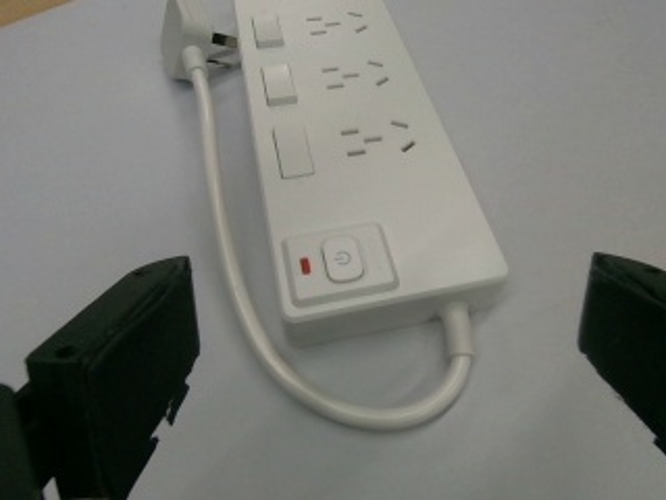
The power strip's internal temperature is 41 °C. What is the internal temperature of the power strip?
The power strip's internal temperature is 41 °C.
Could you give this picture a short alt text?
White power strip between black gripper jaws
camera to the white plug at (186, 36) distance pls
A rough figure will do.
Estimated at 0.23 m.
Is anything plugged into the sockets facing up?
No, all the sockets facing up are empty.
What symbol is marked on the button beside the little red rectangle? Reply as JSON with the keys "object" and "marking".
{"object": "button", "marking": "power symbol"}
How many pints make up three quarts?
Six pints
